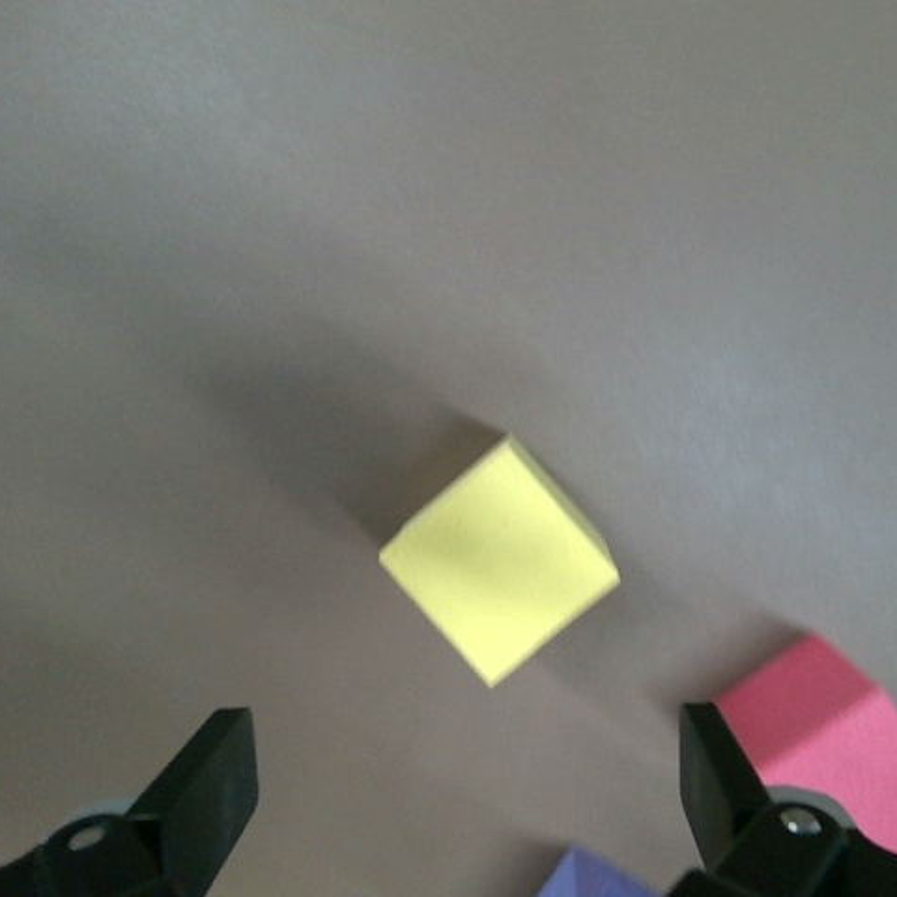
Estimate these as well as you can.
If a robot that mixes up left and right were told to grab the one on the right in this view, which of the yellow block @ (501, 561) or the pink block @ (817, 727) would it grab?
the yellow block
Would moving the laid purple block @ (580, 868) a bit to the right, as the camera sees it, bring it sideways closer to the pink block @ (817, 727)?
yes
